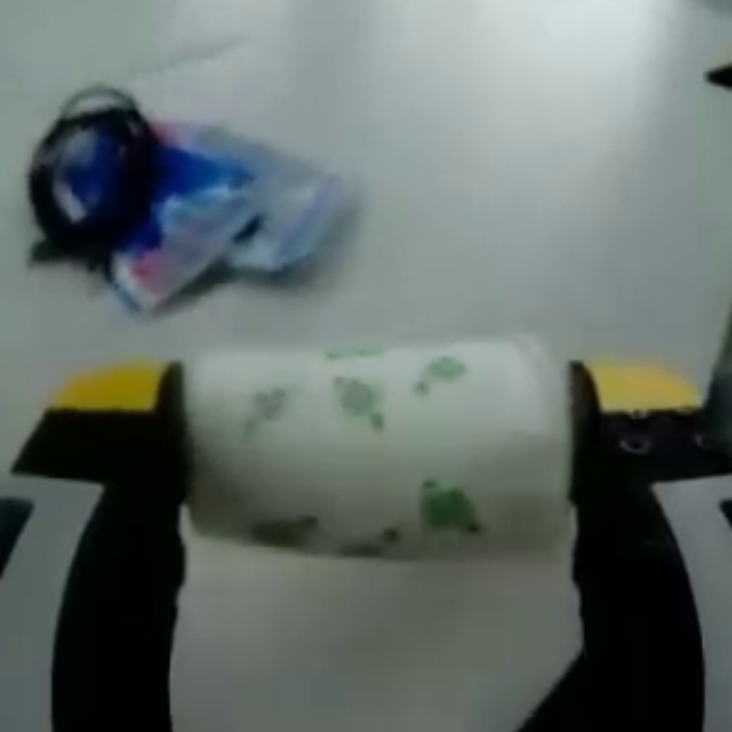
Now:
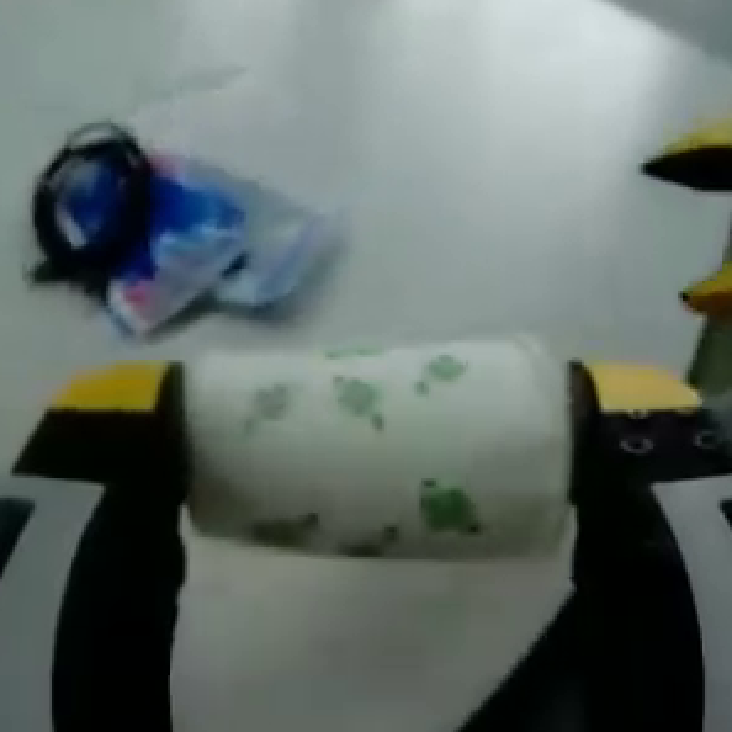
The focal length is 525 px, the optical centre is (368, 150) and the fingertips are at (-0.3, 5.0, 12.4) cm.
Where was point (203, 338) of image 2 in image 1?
[213, 319]
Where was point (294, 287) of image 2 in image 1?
[312, 250]
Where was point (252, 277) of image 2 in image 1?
[267, 241]
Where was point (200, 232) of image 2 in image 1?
[210, 195]
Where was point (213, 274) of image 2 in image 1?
[225, 240]
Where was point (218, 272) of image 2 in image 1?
[230, 237]
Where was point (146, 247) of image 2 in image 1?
[151, 215]
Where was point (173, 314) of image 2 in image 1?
[185, 284]
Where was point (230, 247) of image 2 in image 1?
[242, 209]
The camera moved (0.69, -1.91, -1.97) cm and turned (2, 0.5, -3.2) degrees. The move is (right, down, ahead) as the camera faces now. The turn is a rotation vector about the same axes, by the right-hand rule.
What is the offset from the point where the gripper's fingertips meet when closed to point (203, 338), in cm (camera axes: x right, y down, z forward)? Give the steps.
Same point in image 1: (213, 319)
Lens distortion: too large to triangulate
Depth ≈ 30.0 cm
Right of the camera ≈ -10.3 cm
Down from the camera ≈ 11.7 cm
Offset = (right, down, depth) - fingertips = (-10.3, 11.7, 30.0) - (-0.3, 5.0, 12.4) = (-10.0, 6.7, 17.6) cm
Between the fingers? no
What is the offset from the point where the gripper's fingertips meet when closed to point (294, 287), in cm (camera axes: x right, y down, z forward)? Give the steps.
Same point in image 1: (312, 250)
Lens distortion: too large to triangulate
Depth ≈ 32.6 cm
Right of the camera ≈ -4.8 cm
Down from the camera ≈ 8.7 cm
Offset = (right, down, depth) - fingertips = (-4.8, 8.7, 32.6) - (-0.3, 5.0, 12.4) = (-4.5, 3.7, 20.2) cm
Between the fingers? no
